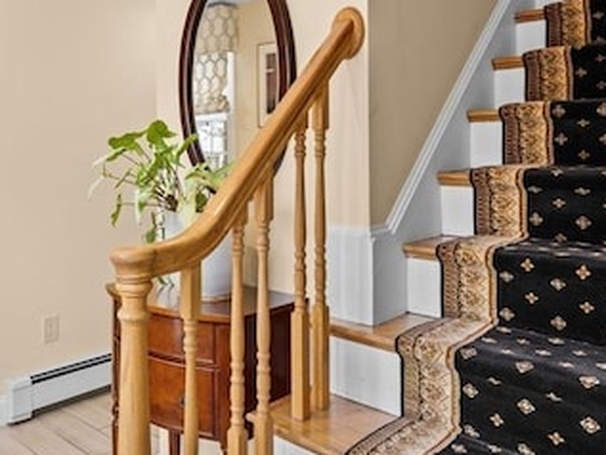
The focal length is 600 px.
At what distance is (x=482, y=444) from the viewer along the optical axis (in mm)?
1506

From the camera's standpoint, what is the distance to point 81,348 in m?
3.18

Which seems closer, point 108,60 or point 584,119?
point 584,119

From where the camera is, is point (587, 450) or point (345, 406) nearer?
point (587, 450)

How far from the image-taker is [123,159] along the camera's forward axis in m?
2.87

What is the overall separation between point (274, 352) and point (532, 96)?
131cm

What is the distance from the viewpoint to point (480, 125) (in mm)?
2182

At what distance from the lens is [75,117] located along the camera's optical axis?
9.91 ft

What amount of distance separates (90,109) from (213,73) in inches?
50.8

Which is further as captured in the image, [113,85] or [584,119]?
[113,85]

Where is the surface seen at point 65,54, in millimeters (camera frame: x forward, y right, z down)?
(2934, -1233, -900)

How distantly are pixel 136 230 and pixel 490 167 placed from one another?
213 centimetres

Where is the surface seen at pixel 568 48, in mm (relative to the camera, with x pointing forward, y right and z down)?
(2201, 891, -620)

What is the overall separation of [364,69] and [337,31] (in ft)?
0.50

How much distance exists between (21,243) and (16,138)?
1.71 ft

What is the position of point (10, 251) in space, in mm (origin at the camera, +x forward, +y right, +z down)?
(2784, -1423, 123)

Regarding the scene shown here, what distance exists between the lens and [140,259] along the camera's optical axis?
1018 millimetres

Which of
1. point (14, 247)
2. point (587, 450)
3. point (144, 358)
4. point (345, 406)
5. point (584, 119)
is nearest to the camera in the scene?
point (144, 358)

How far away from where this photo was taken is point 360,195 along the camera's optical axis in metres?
1.75

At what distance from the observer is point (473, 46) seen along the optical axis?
225 centimetres

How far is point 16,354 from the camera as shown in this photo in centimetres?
285

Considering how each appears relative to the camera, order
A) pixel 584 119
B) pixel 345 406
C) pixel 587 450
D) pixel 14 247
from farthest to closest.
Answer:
pixel 14 247 > pixel 584 119 > pixel 345 406 > pixel 587 450

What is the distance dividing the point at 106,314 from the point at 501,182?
2250mm
